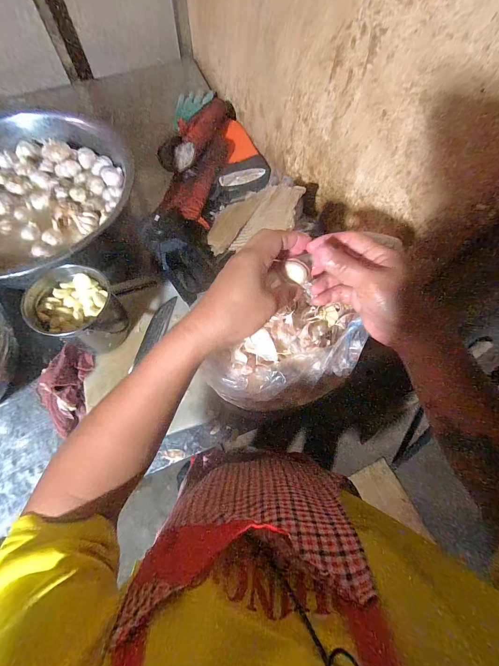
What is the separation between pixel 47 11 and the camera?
79.4 centimetres

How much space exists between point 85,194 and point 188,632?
2.407ft

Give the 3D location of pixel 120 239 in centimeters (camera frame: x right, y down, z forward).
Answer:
(-25.2, -18.3, 55.0)

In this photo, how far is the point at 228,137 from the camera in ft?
2.479

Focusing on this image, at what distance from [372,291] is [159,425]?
222mm

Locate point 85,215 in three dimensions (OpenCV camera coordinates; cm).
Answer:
(-34.2, -24.6, 58.8)

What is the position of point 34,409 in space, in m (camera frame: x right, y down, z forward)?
(-0.421, 0.148, 0.557)

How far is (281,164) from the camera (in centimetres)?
64.2

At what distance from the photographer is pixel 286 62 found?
0.511m

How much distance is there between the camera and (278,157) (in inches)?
25.36

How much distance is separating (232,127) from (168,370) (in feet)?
2.579

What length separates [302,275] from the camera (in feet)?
0.948

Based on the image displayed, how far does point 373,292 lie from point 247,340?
19.4cm

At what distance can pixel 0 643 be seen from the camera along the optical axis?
16.7 centimetres

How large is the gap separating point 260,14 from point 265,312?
65.9 cm

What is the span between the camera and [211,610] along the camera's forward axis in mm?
189

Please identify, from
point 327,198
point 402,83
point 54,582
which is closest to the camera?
point 54,582

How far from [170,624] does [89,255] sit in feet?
1.718

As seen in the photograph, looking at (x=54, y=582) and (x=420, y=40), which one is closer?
(x=54, y=582)

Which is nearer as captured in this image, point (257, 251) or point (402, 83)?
point (257, 251)

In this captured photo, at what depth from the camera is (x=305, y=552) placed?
23.2cm

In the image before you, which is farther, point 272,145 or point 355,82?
point 272,145

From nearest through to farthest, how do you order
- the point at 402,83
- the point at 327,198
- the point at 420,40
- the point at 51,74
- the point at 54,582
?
1. the point at 54,582
2. the point at 420,40
3. the point at 402,83
4. the point at 327,198
5. the point at 51,74
